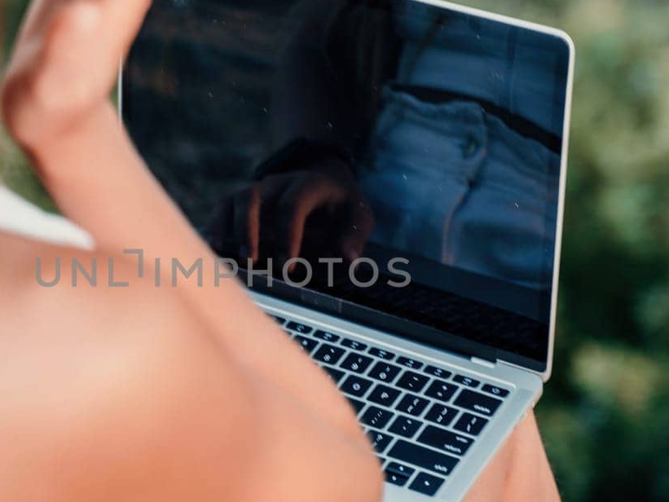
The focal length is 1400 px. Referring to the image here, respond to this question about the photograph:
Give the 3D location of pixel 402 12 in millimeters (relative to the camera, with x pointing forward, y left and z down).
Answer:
(1056, -50, -178)

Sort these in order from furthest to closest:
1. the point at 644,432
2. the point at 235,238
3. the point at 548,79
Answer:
1. the point at 644,432
2. the point at 235,238
3. the point at 548,79

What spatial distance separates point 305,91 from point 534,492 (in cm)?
37

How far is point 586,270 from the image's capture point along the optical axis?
1.83 meters

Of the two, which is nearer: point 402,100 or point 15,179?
point 402,100

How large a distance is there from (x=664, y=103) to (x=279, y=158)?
0.77 meters

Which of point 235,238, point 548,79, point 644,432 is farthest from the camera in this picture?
point 644,432

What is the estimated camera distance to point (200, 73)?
115cm

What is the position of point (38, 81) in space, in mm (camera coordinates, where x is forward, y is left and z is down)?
(718, 153, -88)

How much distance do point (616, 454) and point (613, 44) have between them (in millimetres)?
534

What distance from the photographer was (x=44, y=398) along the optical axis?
60cm

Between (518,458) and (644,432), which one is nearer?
(518,458)

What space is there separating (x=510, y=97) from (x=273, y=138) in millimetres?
210

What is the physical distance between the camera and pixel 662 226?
5.73 ft

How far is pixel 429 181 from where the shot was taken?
1.10 m

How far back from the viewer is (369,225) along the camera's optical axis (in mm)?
1135

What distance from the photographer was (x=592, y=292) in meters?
1.84

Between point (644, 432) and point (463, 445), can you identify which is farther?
point (644, 432)

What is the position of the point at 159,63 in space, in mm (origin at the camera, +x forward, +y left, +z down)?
(1162, 146, -157)

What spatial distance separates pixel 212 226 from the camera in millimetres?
1206

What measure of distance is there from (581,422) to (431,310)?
0.69m

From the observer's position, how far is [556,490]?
1.17 metres

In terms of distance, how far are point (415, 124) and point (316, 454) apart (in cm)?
42
